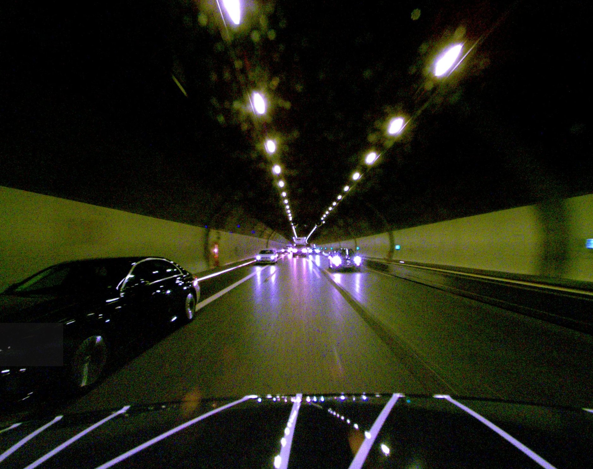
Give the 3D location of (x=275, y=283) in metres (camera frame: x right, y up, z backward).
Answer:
(-0.94, -2.28, -13.29)

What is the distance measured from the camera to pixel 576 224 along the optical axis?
33.6ft

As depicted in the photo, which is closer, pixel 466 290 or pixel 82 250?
pixel 466 290

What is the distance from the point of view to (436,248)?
21.1 m

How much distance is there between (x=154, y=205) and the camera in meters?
12.8

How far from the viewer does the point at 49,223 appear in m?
7.91

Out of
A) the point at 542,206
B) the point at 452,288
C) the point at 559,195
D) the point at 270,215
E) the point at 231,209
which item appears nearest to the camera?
the point at 452,288

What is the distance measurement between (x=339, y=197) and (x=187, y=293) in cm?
2993

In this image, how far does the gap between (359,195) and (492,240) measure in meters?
16.8

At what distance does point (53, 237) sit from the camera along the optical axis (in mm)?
8080

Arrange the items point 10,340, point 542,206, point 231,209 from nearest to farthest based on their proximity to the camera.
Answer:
point 10,340, point 542,206, point 231,209

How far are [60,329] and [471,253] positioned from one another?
1865cm

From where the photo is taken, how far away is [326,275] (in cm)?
1581

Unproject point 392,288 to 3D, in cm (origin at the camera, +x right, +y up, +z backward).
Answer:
(354, -200, -1043)

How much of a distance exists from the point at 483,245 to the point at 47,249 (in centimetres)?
1870

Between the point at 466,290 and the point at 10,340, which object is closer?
the point at 10,340

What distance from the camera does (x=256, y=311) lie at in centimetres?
748

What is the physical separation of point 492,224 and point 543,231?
2.98 metres

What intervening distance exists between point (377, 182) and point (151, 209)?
1754 cm

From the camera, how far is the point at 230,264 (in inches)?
1039

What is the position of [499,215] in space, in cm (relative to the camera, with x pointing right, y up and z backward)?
(1000, 93, -1405)

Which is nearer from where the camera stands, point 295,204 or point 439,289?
point 439,289

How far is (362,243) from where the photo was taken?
46.4 m
